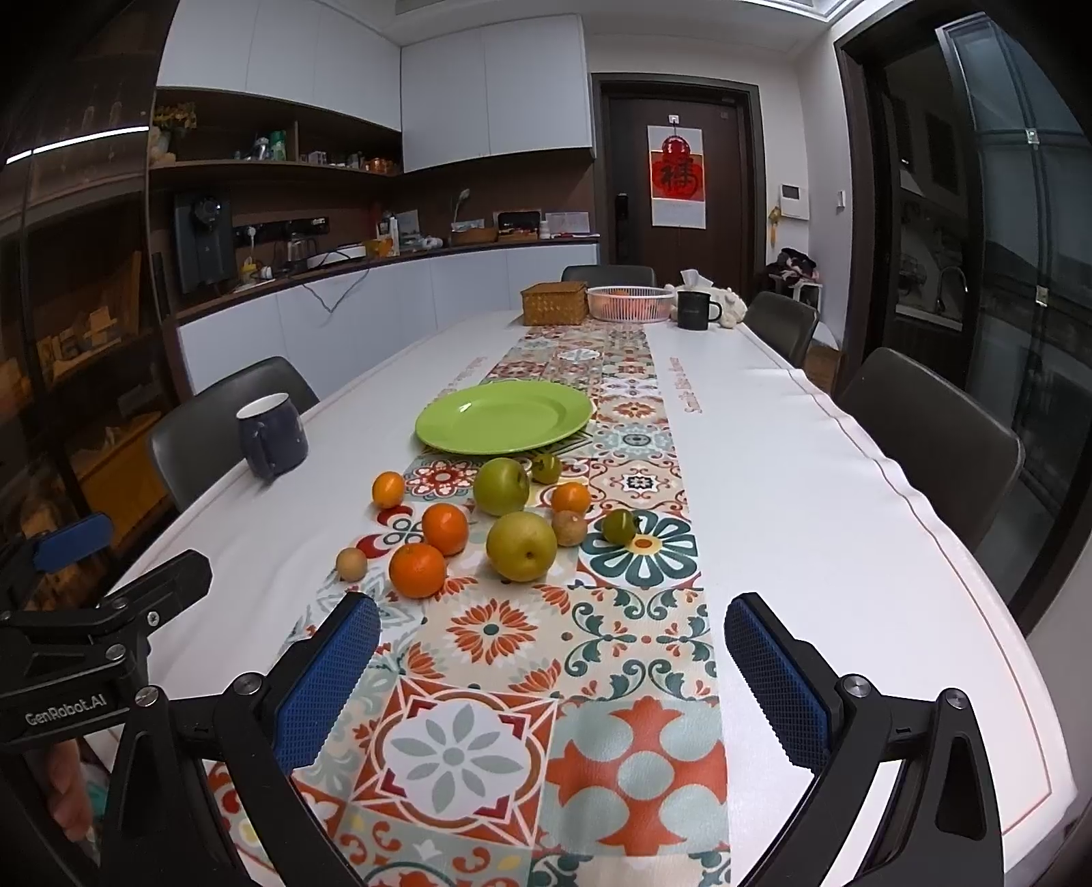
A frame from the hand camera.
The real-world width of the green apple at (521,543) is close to 48 mm.
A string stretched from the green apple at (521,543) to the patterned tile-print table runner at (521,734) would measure 125 mm.
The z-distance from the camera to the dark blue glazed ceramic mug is 425 mm.
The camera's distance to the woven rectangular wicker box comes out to 1047 mm.
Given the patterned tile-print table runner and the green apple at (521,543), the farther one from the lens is the green apple.
